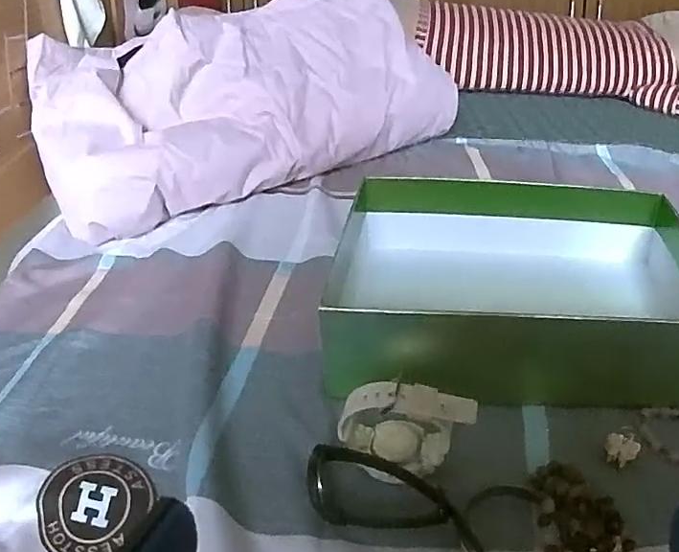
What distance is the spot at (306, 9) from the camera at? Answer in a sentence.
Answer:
From the lens, the spot at (306, 9) is about 76.8 cm away.
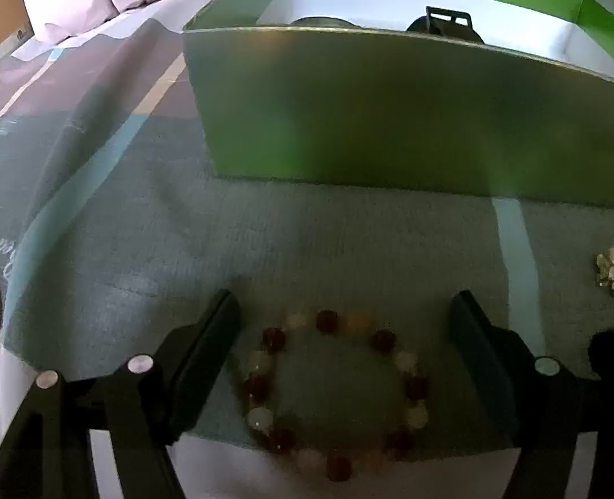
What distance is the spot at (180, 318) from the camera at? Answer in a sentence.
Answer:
From the lens, the spot at (180, 318) is about 11.9 cm away.
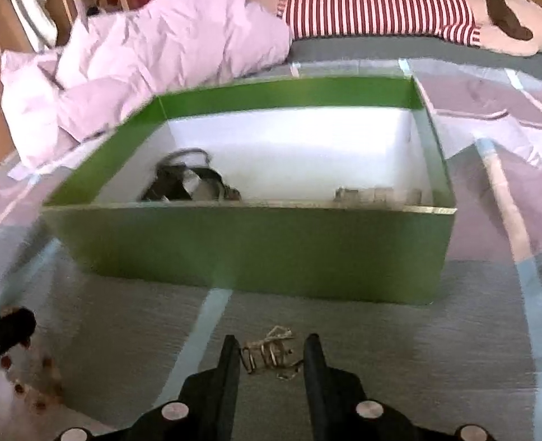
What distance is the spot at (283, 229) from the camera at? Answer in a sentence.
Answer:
From the lens, the spot at (283, 229) is about 17.1 cm away.
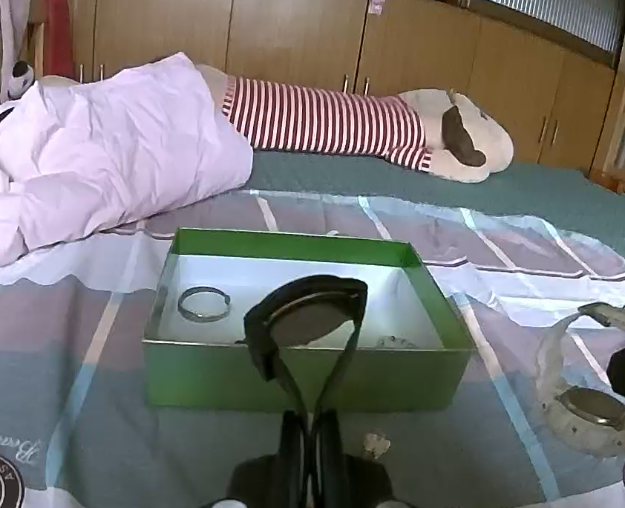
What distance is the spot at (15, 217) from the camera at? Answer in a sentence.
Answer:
From the lens, the spot at (15, 217) is about 48.4 cm away.
